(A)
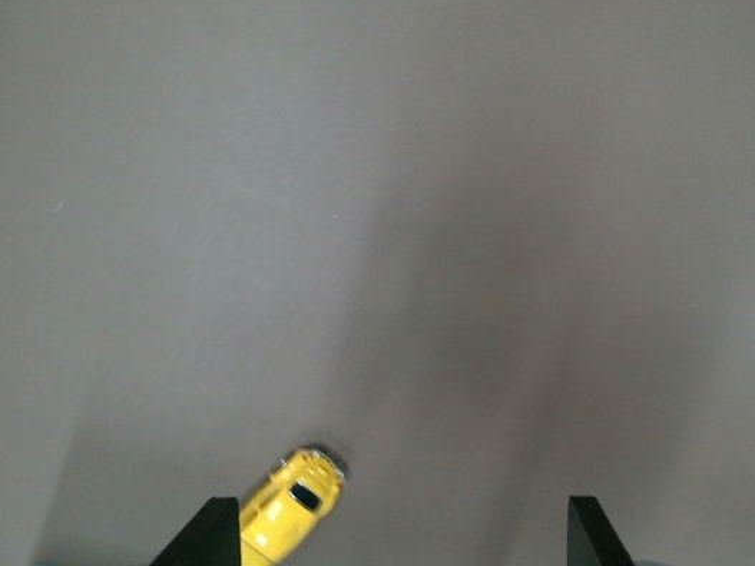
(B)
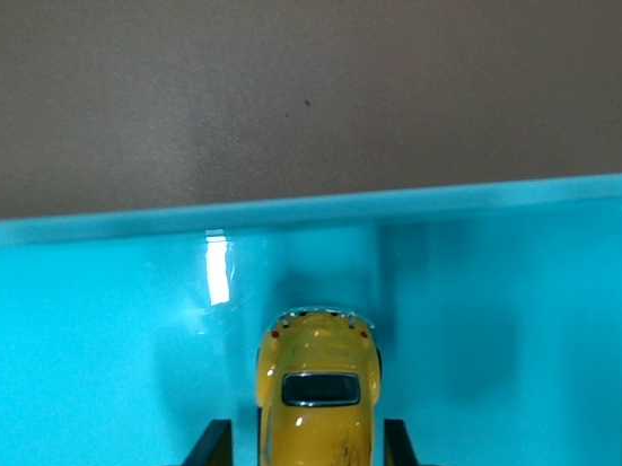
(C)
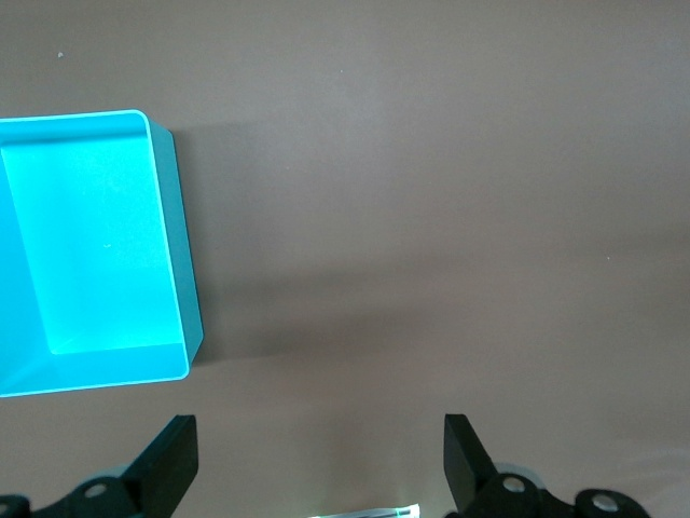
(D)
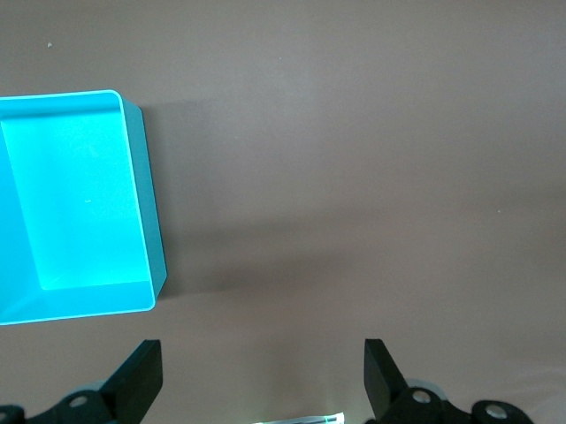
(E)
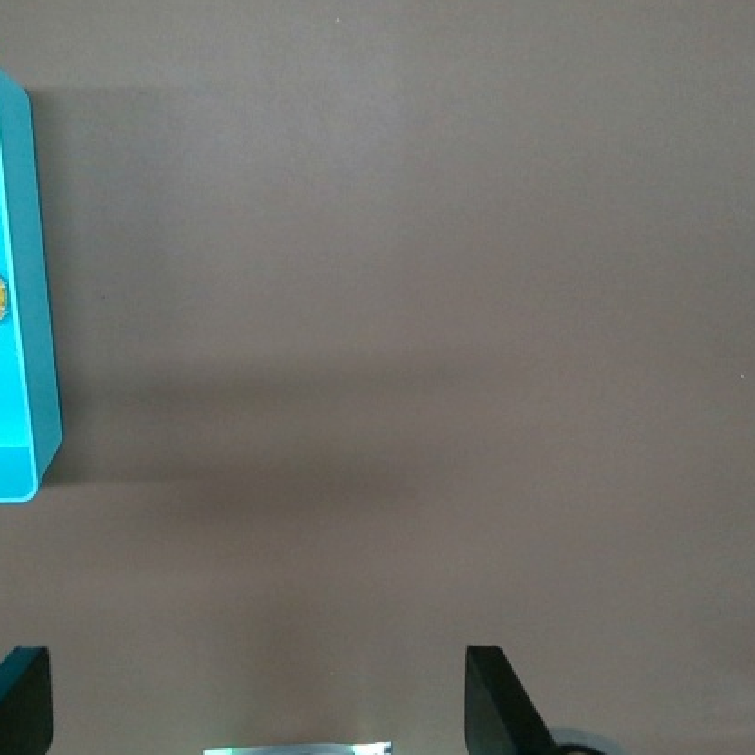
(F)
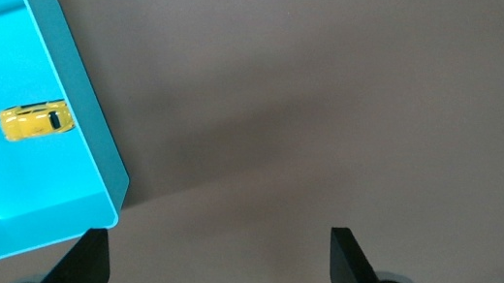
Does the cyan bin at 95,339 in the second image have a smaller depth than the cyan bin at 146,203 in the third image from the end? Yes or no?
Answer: yes
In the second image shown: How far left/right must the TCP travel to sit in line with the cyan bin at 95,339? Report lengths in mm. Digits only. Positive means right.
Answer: -84
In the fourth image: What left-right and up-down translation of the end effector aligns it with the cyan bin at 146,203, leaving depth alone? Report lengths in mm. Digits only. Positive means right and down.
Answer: (-207, -49)
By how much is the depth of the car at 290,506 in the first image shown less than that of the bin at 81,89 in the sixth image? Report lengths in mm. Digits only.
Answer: 120
